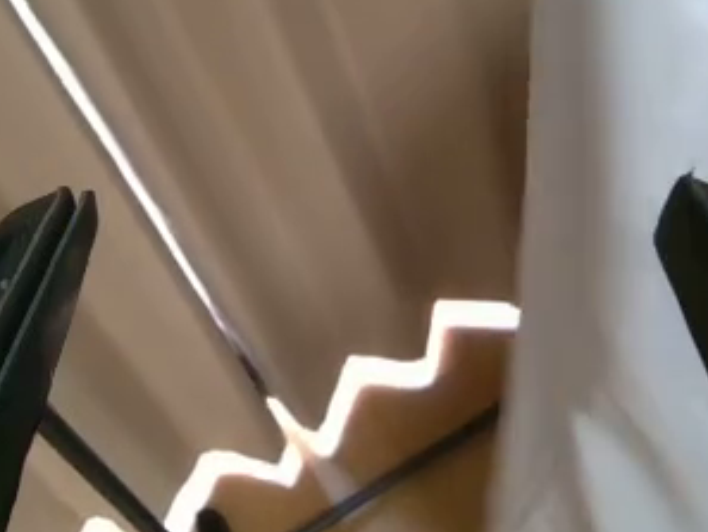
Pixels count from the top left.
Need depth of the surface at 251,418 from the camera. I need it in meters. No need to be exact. about 1.15 m
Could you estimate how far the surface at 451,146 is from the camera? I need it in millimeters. about 1050 mm
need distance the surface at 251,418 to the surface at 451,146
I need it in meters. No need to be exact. about 0.49 m
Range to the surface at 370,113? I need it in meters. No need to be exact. about 0.98 m
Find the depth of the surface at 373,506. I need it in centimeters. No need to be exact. about 116 cm
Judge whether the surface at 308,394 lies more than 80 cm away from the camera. yes
